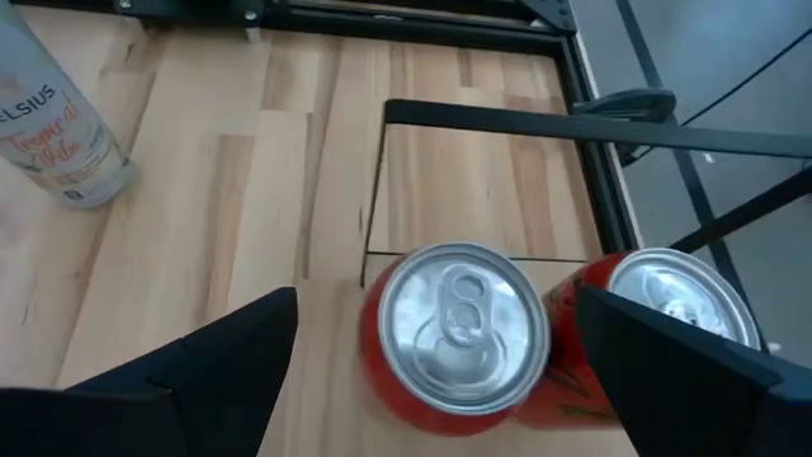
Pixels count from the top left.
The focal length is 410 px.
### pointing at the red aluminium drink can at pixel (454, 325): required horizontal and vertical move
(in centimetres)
0.5 right; 1.6 down

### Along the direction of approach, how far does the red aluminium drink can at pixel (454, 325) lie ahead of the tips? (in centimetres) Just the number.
1.3

